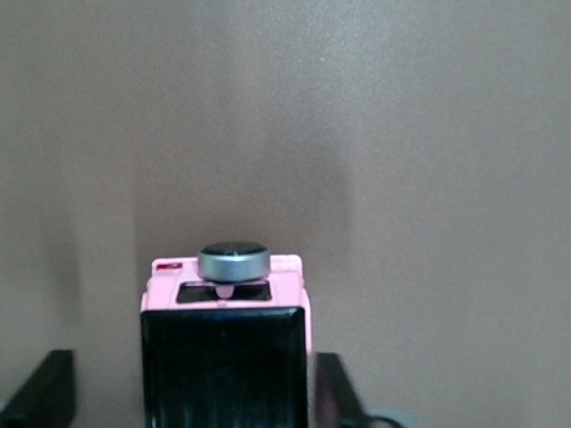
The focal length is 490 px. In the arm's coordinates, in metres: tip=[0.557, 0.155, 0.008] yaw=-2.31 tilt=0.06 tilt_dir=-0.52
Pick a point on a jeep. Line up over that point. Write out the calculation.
Jeep: at (225, 372)
Going straight down, the gripper lands at: (198, 370)
Error right in the image ≈ 0.010 m
Error up in the image ≈ 0.016 m
Image right, in the arm's axes = (cos(yaw), sin(yaw)) = (cos(-2.31), sin(-2.31)) = (-0.674, -0.739)
Image up, in the arm's axes = (-sin(yaw), cos(yaw)) = (0.739, -0.674)
Move = error right × image right + error up × image up = 0.010 × (-0.674, -0.739) + 0.016 × (0.739, -0.674) = (0.005, -0.018) m
New position = tip + move = (0.557, 0.155) + (0.005, -0.018) = (0.562, 0.137) m
Length of the move = √(0.005² + (-0.018)²) = 0.019 m
Already lined up (within 0.02 m)? 0.019 < 0.02, so yes
